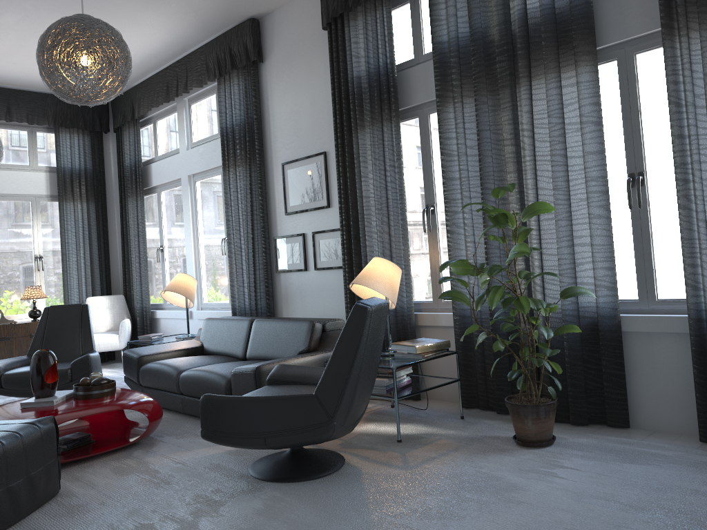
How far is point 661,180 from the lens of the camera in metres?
3.23

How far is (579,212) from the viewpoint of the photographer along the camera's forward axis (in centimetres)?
344

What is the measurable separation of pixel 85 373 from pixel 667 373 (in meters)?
3.98

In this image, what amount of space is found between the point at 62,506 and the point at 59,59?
2266mm

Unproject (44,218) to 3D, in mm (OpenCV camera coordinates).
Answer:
(-3707, -265, 7340)

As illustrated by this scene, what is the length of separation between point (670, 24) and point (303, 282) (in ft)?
11.0

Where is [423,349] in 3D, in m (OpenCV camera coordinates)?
(0.41, 0.64, 3.61)

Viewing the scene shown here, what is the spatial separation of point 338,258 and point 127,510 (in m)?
2.66

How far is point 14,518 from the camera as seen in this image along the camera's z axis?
2561 millimetres

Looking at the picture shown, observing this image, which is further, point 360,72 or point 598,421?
point 360,72

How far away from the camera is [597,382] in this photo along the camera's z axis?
133 inches

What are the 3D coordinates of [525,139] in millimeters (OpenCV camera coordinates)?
(1010, -594, 3603)

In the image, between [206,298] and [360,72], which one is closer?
[360,72]

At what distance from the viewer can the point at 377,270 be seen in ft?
12.4

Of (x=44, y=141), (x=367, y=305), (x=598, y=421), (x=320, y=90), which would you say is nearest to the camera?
(x=367, y=305)

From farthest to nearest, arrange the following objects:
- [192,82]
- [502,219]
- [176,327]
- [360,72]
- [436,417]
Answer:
1. [176,327]
2. [192,82]
3. [360,72]
4. [436,417]
5. [502,219]

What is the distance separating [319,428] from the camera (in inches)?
106

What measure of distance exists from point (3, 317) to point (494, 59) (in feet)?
18.9

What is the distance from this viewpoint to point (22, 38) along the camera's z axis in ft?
18.7

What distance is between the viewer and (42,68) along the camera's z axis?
3.38 meters

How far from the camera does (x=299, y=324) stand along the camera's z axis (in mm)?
4267

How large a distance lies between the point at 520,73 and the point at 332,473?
2.47 meters

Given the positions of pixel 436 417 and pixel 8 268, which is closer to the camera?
pixel 436 417
